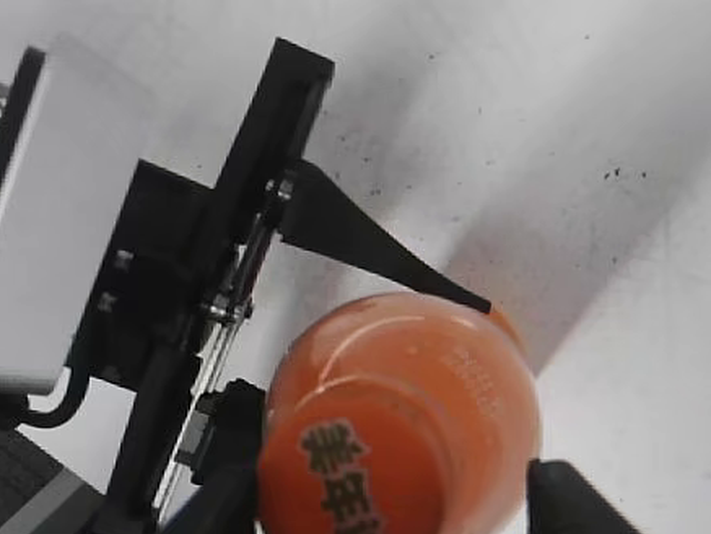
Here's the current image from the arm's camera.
cap (x, y) = (350,495)
